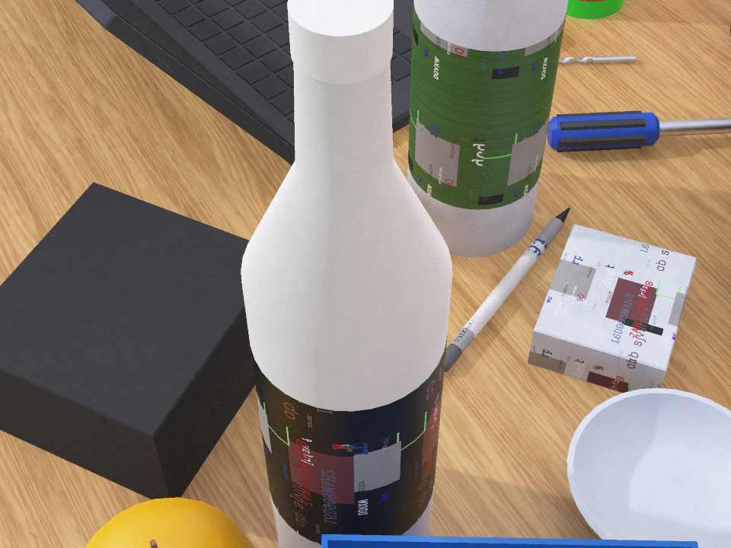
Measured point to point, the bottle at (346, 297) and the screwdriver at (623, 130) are 14.8 inches apart.
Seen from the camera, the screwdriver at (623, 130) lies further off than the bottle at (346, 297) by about 12.8 inches.
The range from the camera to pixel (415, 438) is 17.5 inches.
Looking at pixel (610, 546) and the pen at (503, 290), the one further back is the pen at (503, 290).
